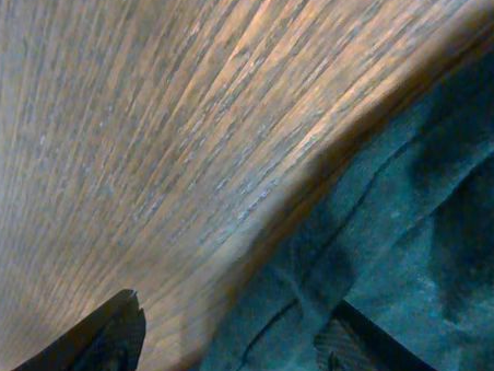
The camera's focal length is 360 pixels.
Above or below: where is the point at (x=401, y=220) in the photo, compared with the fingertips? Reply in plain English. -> The point at (x=401, y=220) appears above the fingertips in the photo.
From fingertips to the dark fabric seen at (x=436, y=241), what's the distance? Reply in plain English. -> 2.1 inches in a straight line.
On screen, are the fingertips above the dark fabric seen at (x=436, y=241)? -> No.
